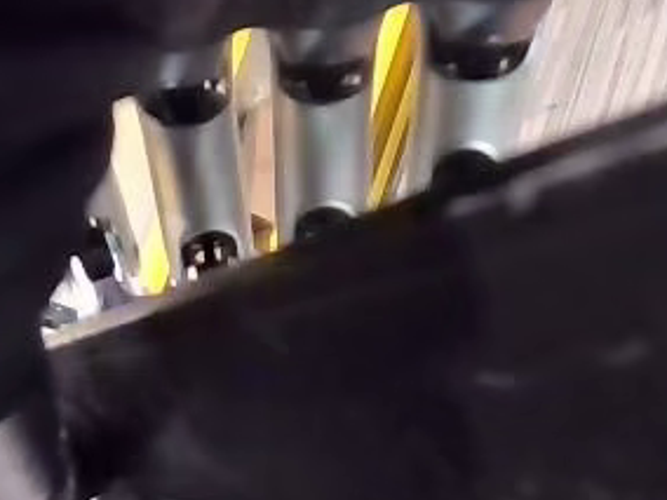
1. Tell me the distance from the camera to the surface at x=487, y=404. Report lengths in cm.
8.0cm
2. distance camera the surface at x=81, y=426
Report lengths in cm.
11.7cm
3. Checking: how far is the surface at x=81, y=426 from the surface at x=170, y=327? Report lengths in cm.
3.5cm
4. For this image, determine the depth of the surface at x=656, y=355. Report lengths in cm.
7.0cm
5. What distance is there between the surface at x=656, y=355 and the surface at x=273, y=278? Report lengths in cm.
3.8cm
